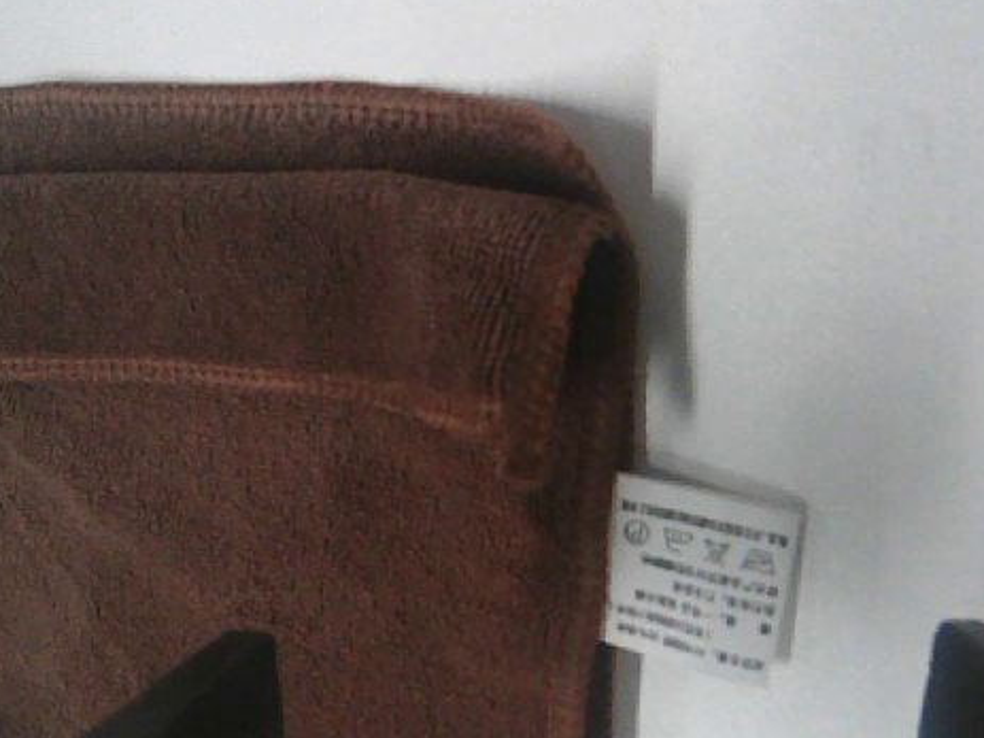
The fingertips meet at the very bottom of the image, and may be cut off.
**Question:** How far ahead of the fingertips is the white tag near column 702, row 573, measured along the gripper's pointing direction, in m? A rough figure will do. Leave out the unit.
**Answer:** 0.02

